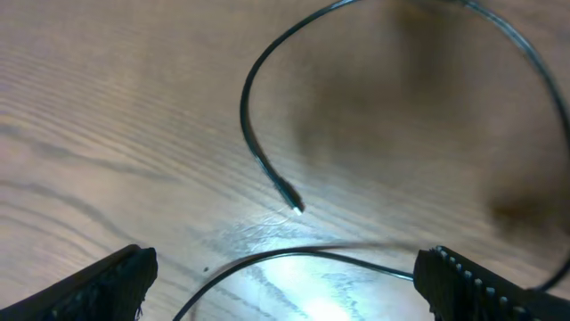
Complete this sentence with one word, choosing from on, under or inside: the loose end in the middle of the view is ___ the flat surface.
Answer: on
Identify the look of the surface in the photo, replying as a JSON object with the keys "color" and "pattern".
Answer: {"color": "brown", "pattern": "wood grain"}
In this image, which is closer: point (371, 238) or point (145, 239)? Answer in a sentence.
Answer: Measured from the camera, the closer of point (371, 238) and point (145, 239) is point (371, 238).
Is the point located at (291, 203) nearer than 0.41 metres to the camera or not?
Answer: yes
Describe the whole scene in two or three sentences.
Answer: A thin dark cable curves in a loop across a brown wood-grain surface, with one end lying near the middle of the view. Another stretch of cable runs along the bottom, and black ridged gripper fingers show at the lower left and lower right. A bright reflection shines on the surface near the bottom.
